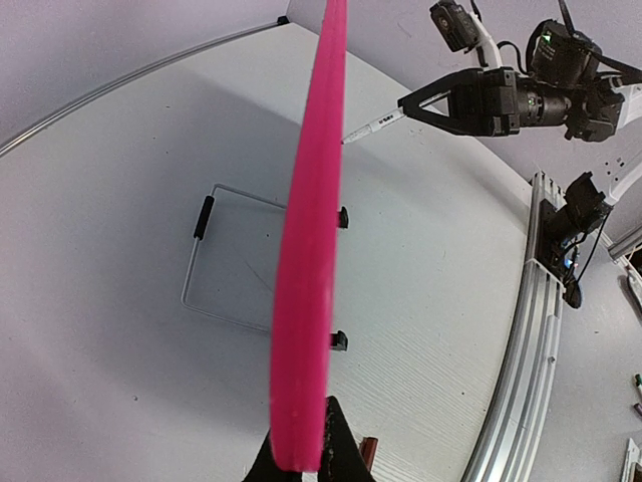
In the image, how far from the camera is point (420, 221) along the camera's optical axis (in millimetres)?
483

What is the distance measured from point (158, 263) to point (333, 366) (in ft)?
0.688

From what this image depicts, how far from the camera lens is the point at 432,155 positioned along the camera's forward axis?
59.1 cm

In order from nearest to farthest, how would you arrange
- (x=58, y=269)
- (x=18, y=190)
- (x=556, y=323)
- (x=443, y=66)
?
(x=58, y=269), (x=18, y=190), (x=556, y=323), (x=443, y=66)

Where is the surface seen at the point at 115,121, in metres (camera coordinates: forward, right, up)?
(0.420, -0.284, 0.165)

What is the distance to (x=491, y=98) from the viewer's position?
0.882 ft

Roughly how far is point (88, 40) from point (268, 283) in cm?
45.8

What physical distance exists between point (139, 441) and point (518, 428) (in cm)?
42.7

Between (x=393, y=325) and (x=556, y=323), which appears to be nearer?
(x=393, y=325)

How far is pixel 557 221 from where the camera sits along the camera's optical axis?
538 mm

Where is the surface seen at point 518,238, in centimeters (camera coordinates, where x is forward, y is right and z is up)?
(54.7, 37.5, -0.6)

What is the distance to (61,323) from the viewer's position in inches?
10.42

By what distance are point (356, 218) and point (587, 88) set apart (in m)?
0.330

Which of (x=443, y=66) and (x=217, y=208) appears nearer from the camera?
(x=217, y=208)

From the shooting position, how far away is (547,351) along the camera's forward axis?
1.342ft

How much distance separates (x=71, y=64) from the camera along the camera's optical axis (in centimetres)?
38.5

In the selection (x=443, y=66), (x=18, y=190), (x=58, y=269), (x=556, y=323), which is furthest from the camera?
(x=443, y=66)

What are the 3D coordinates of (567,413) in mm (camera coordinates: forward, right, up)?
(362, 379, -265)

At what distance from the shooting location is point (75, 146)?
0.377 metres

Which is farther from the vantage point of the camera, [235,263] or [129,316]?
[235,263]

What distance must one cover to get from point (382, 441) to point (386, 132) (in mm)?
488

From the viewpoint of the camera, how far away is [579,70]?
240 mm

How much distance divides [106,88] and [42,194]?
22.9cm
